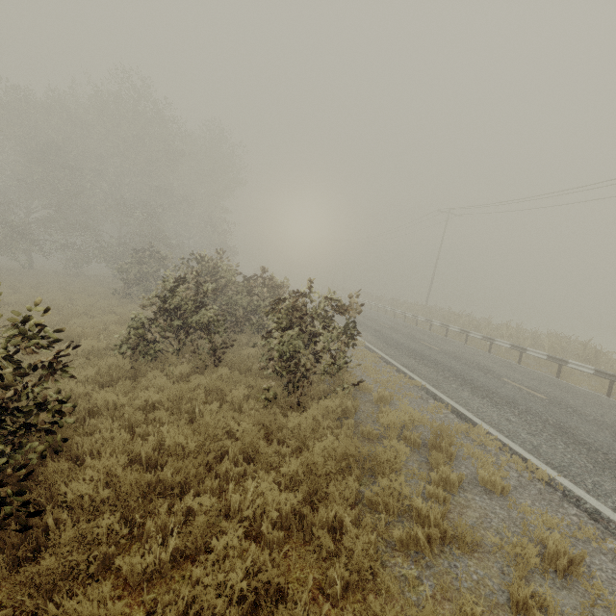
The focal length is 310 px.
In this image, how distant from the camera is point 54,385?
6.50 metres

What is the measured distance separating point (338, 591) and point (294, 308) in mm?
5786

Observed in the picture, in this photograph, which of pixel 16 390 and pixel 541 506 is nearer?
pixel 16 390

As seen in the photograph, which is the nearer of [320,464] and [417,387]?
[320,464]

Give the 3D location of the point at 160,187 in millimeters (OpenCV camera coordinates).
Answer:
(-14196, -11606, 29594)

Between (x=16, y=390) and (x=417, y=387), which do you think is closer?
(x=16, y=390)

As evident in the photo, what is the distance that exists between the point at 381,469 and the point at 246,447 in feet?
7.45

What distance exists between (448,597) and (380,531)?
0.93 m

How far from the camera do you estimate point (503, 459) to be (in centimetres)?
609

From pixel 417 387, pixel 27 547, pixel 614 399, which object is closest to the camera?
pixel 27 547

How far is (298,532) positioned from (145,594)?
1763mm

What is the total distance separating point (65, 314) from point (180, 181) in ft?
85.4

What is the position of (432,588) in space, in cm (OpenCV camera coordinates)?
(137, 309, 339)

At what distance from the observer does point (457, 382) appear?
1036 centimetres

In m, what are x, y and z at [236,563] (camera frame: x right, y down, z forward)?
(-0.72, 2.55, 3.07)

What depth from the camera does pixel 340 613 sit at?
10.0 feet

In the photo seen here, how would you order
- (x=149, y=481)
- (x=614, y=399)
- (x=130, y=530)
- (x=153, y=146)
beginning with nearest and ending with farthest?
1. (x=130, y=530)
2. (x=149, y=481)
3. (x=614, y=399)
4. (x=153, y=146)

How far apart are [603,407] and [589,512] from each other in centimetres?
678

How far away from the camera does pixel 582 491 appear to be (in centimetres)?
521

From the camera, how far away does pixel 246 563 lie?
3.03 m

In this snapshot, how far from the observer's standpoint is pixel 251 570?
3125mm

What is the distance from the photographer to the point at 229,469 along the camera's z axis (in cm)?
486

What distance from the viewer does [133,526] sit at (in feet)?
12.2
